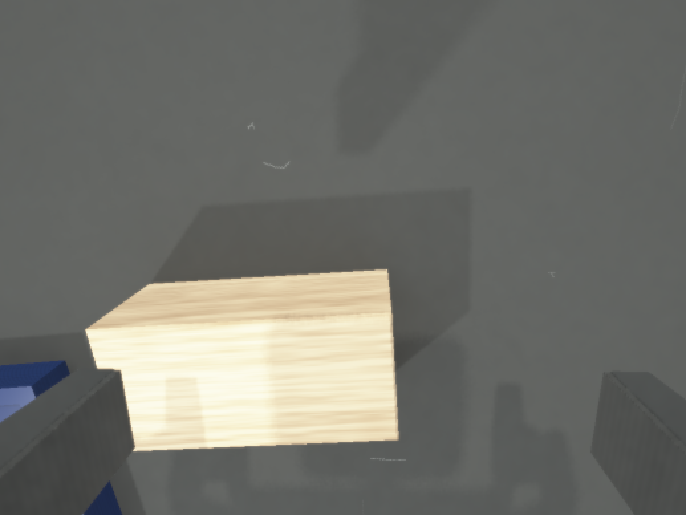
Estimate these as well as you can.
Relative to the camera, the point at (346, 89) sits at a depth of 0.116 m.
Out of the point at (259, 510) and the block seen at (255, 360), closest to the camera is the block seen at (255, 360).
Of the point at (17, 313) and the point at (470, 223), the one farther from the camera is the point at (17, 313).
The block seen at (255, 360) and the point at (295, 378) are 0.012 m apart.
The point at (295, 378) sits 0.111 m from the camera.
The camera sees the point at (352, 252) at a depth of 0.132 m.
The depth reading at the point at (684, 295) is 0.128 m.
